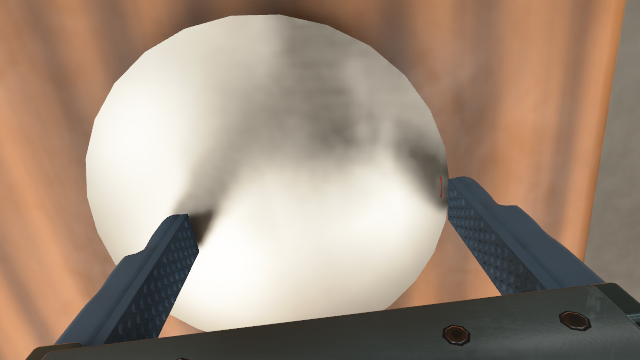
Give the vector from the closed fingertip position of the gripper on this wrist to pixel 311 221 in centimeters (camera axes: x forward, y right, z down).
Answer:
(0.1, -0.4, 0.2)

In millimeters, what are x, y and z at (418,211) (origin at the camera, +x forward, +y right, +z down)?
(166, 44, 14)

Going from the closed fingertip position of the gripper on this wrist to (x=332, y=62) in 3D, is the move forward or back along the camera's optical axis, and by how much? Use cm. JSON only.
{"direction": "back", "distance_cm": 2.1}

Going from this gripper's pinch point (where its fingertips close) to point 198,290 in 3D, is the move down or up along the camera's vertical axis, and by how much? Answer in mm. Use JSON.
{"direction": "down", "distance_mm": 36}

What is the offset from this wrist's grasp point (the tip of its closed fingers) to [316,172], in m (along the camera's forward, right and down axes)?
(-0.008, -0.001, -0.019)

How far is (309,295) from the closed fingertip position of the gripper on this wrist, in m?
0.043

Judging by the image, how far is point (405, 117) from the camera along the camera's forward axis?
0.151 m

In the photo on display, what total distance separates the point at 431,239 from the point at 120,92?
0.147 metres

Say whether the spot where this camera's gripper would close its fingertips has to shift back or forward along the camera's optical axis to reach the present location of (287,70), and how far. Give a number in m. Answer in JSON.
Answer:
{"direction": "back", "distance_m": 0.022}

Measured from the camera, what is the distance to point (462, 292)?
22.6 cm

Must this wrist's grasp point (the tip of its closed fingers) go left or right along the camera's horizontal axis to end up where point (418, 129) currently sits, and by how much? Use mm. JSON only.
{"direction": "right", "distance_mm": 41}

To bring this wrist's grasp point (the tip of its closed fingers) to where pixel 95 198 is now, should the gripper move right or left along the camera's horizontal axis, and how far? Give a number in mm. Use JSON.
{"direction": "left", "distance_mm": 97}

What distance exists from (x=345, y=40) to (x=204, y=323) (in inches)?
5.93

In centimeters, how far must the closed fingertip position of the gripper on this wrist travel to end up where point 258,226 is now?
2.7

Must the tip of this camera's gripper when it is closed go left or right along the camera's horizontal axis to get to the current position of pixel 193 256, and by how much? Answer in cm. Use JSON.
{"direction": "left", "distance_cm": 5.3}

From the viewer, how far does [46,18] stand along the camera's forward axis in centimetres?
16.3

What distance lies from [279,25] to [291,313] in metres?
0.130

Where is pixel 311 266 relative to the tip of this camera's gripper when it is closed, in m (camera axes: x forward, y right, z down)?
(0.010, -0.004, 0.024)

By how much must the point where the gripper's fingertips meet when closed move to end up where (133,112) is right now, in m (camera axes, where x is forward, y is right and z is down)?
(-0.016, -0.073, -0.042)

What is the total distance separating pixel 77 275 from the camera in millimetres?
215
